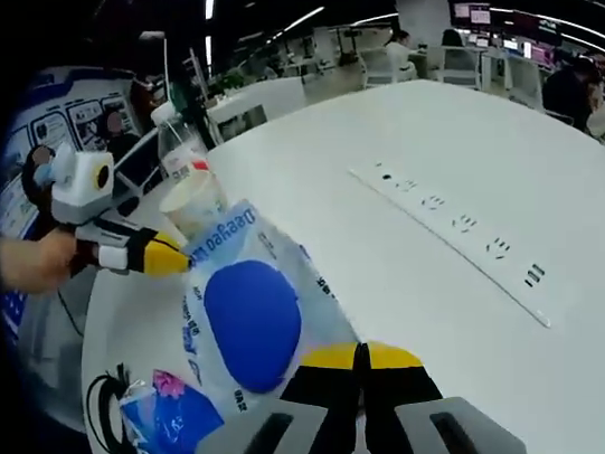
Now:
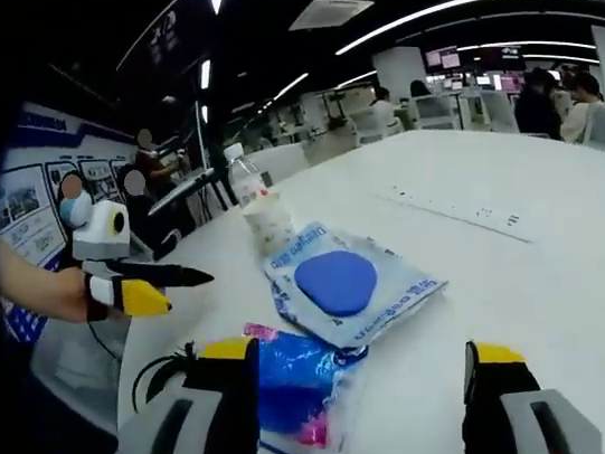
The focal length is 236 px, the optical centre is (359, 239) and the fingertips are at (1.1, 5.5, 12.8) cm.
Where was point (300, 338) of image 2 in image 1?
[206, 403]
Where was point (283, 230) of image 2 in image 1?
[211, 209]
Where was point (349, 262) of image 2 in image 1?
[269, 287]
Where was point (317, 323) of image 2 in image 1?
[218, 394]
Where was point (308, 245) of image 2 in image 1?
[229, 239]
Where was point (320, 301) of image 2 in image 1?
[223, 356]
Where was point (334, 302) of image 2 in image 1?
[237, 366]
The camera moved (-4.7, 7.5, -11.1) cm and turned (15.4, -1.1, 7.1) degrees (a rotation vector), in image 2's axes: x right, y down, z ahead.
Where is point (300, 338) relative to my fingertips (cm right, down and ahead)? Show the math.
Match in image 1: (206, 403)
Lens distortion: too large to triangulate
Depth ≈ 19.3 cm
Right of the camera ≈ -5.3 cm
Down from the camera ≈ 8.9 cm
From the fingertips = (right, down, depth) − fingertips = (-5.3, 8.9, 19.3) − (1.1, 5.5, 12.8) = (-6.4, 3.4, 6.5) cm
Between the fingers? no
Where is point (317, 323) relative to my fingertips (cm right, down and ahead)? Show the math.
Match in image 1: (218, 394)
Lens distortion: too large to triangulate
Depth ≈ 20.2 cm
Right of the camera ≈ -3.8 cm
Down from the camera ≈ 7.7 cm
From the fingertips = (right, down, depth) − fingertips = (-3.8, 7.7, 20.2) − (1.1, 5.5, 12.8) = (-4.9, 2.2, 7.4) cm
Between the fingers? no
